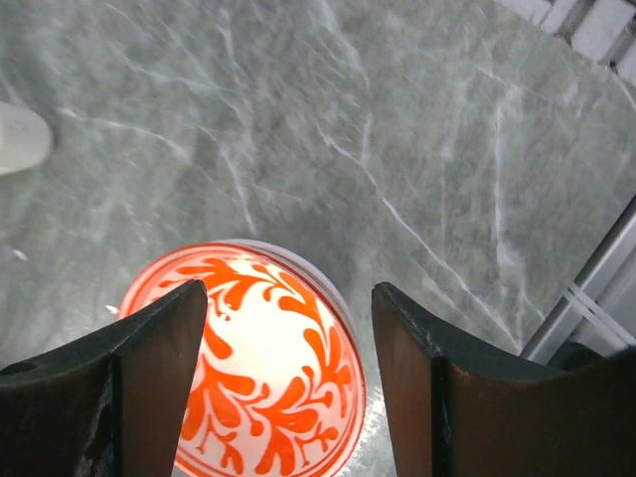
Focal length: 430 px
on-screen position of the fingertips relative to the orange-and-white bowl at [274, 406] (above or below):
Above.
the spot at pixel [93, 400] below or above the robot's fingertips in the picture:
Below.
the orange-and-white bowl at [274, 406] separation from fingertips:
0.097 meters.
